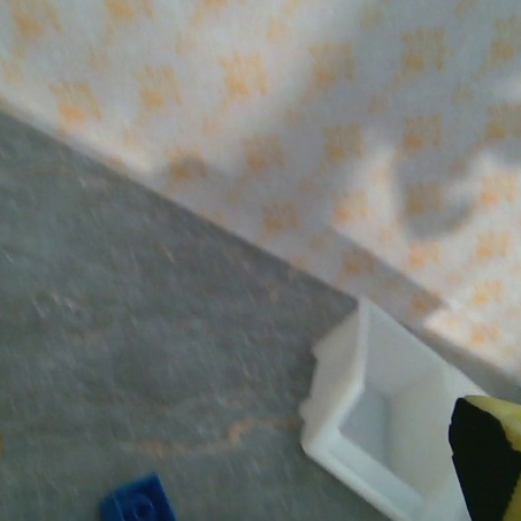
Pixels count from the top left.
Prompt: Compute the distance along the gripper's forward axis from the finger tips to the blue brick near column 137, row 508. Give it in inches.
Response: That'd be 3.9 in.

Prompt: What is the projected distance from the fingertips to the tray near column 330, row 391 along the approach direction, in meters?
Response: That'd be 0.231 m.

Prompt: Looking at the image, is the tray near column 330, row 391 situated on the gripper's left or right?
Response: Easy: right.

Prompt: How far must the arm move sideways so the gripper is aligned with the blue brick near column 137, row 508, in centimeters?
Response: Roughly 5.0 cm left for the blue brick near column 137, row 508.

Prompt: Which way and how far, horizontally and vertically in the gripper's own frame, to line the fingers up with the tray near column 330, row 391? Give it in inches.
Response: To line the gripper up with the tray near column 330, row 391 in its own frame, it should move 3.6 in right and 8.0 in down.

